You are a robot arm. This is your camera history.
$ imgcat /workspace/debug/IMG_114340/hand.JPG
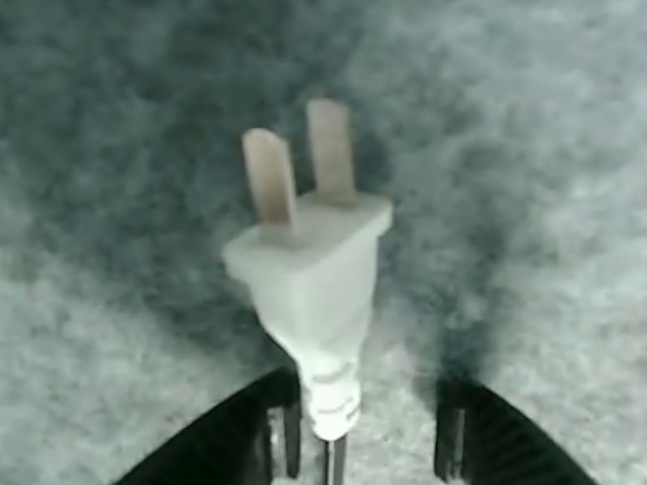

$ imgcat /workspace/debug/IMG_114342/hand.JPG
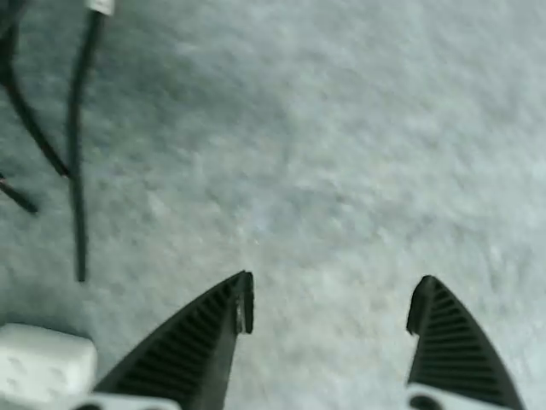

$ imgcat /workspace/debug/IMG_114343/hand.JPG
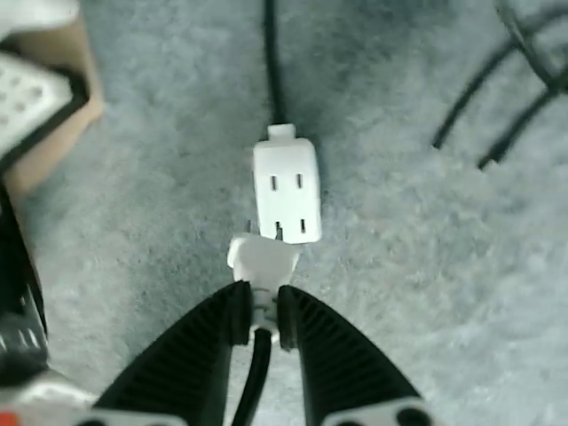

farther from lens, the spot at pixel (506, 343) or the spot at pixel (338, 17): The spot at pixel (506, 343).
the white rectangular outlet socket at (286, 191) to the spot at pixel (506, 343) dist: 16.9 cm.
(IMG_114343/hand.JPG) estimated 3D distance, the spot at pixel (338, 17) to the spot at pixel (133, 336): 19.4 cm.
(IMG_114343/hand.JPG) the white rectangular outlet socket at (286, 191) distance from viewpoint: 18.3 cm.
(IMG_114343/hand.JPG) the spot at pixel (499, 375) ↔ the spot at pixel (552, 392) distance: 4.5 cm.
